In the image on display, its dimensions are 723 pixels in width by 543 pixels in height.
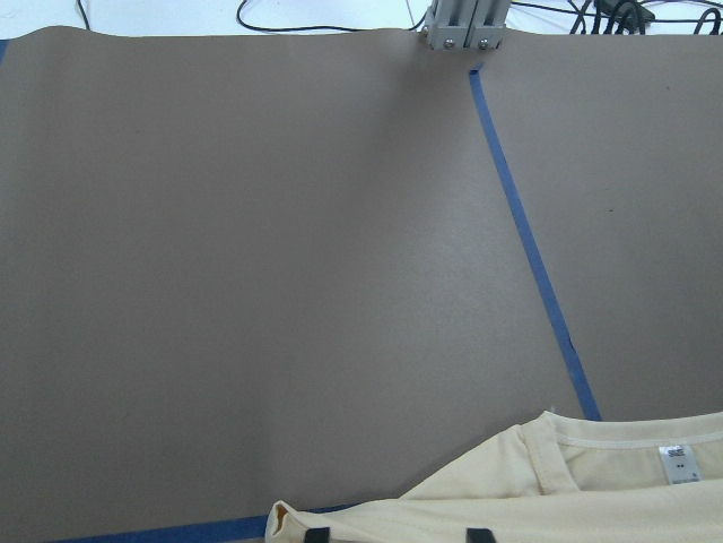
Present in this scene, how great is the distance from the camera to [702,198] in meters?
0.411

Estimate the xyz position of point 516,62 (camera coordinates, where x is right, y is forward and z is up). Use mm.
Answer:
(141, 480, 193)

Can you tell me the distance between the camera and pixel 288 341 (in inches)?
12.61

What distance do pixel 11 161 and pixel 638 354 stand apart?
45.0 centimetres

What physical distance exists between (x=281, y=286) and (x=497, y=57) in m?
0.306

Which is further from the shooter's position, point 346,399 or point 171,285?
point 171,285

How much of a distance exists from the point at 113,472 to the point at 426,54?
40.6 centimetres

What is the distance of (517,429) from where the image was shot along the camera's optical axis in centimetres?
29.9

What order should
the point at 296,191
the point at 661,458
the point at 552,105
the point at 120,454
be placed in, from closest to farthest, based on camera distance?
1. the point at 120,454
2. the point at 661,458
3. the point at 296,191
4. the point at 552,105

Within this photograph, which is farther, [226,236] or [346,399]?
[226,236]

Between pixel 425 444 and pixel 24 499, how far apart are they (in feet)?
0.687

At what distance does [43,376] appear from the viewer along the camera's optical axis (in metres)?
0.297

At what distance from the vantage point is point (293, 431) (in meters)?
0.293

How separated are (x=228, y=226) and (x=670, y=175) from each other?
1.141ft

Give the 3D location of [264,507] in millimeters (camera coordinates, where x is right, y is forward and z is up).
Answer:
(-50, 271, -120)

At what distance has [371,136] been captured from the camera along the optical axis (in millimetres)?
417

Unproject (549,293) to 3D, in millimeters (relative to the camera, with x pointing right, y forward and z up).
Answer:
(126, 354, -13)

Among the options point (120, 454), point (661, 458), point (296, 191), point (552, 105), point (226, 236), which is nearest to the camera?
point (120, 454)

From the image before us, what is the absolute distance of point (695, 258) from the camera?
37.9cm

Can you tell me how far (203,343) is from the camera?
31.6 cm

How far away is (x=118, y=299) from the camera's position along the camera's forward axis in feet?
1.070

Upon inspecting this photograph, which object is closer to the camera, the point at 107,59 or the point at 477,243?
the point at 477,243

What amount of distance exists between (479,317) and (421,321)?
0.038m
